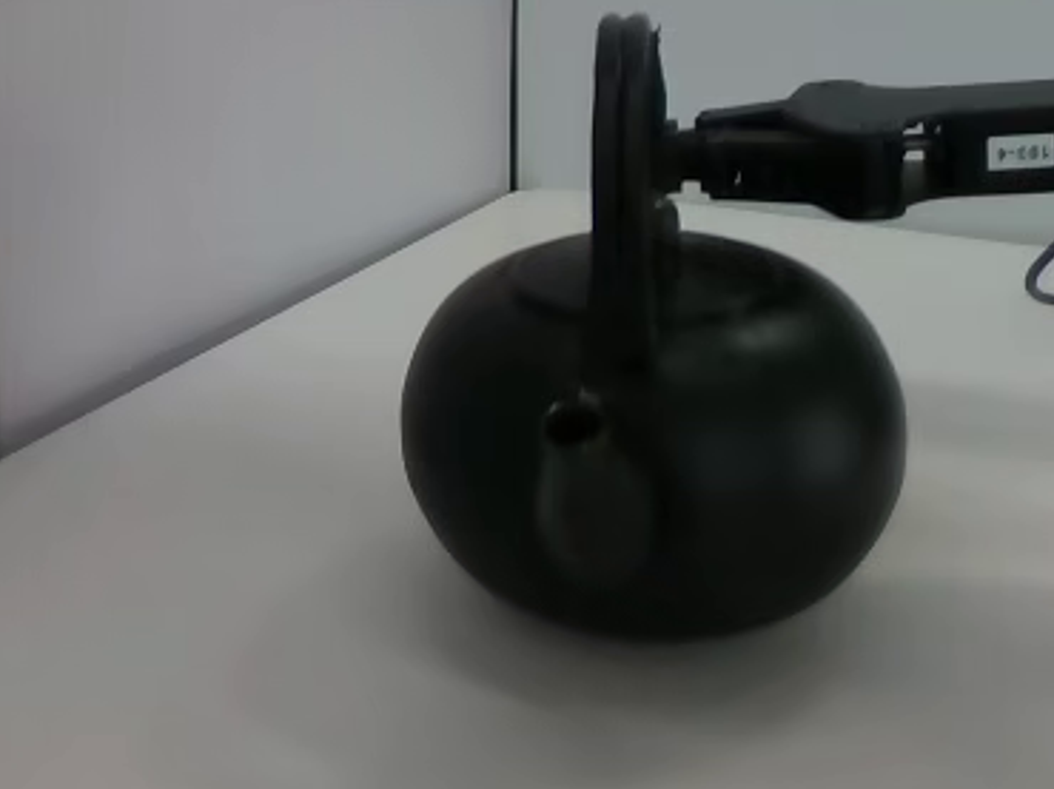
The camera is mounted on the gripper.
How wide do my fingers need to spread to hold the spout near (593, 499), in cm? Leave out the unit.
2.8
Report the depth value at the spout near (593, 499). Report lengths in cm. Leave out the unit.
42.6
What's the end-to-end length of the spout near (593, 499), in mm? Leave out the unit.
47
